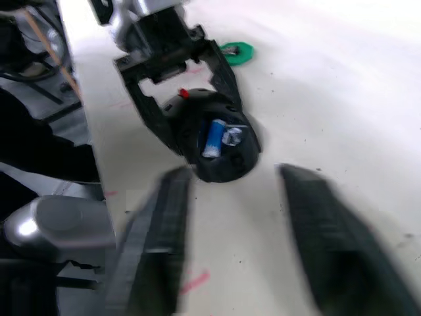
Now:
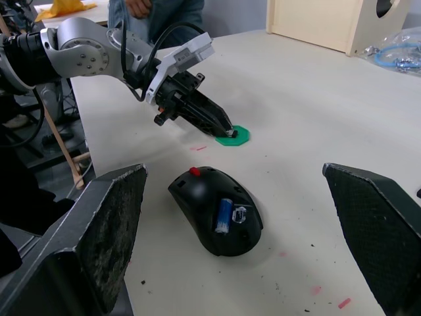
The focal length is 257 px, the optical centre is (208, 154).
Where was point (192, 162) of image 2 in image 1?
[185, 86]
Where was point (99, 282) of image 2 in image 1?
on the gripper
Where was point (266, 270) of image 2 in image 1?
[262, 197]
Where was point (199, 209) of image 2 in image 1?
[187, 133]
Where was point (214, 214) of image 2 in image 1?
[203, 137]
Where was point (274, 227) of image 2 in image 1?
[275, 151]
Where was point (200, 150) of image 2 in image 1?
[197, 72]
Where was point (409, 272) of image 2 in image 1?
on the gripper
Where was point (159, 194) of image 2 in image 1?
hidden
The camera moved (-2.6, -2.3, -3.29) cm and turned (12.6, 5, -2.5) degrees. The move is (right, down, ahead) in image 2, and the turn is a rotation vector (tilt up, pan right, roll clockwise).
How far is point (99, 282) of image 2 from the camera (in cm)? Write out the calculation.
Match in image 1: it moves with the camera, so can't triangulate
Depth ≈ 6.3 cm
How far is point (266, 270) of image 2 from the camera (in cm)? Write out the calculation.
Match in image 1: (262, 197)
Lens distortion: small
Without the rotation = (262, 197) rotated by (-12.6, -5, 2.5) degrees = (238, 259)
Shift in x = 238 - 266 = -28 px
Pixels from centre = 238 - 208 = 30 px
Depth = (focal length * move right - pixels from centre * move ahead) / shift = (257 * (-2.6) - 30 * (-3.29)) / (-28) = (-668.2 - (-98.7)) / (-28) = -569.5 / (-28) = 20.3 cm
